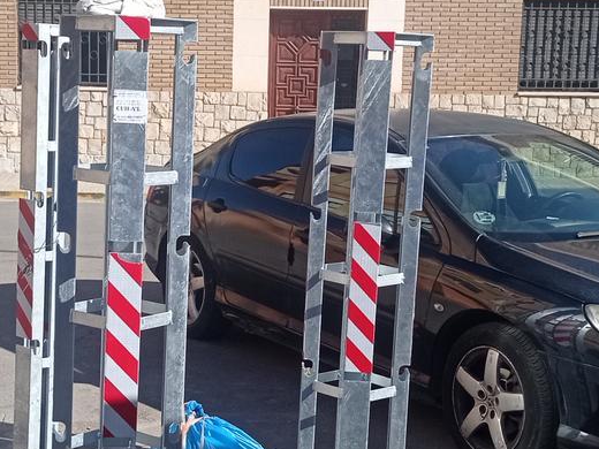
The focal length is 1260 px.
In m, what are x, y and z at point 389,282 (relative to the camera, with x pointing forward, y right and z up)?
(5.33, 0.38, -0.25)

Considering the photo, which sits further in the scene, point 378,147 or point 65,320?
point 378,147

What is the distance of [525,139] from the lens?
710cm

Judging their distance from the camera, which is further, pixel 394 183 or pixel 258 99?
pixel 258 99

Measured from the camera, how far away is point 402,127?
702 centimetres

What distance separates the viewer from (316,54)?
63.2ft

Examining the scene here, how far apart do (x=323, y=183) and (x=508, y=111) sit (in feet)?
48.7

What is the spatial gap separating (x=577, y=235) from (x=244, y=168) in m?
2.28

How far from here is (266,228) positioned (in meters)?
7.37

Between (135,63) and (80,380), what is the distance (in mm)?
3651

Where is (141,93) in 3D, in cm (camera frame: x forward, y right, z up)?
(418, -53, 44)

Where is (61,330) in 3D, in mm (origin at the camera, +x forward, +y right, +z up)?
(4441, -851, -381)

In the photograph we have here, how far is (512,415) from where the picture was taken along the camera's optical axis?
583cm

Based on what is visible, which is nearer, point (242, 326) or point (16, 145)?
point (242, 326)

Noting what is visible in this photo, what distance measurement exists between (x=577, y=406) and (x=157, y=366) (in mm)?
3043

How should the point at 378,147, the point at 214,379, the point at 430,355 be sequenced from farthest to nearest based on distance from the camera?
the point at 214,379 > the point at 430,355 > the point at 378,147

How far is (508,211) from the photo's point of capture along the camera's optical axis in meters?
6.47

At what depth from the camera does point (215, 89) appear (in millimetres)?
19243

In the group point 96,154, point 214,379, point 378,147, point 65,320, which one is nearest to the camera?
point 65,320

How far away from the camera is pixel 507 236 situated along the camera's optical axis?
20.4 feet

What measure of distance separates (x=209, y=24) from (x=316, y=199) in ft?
46.0

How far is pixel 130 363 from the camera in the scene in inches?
169

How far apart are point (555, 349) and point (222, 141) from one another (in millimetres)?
3524
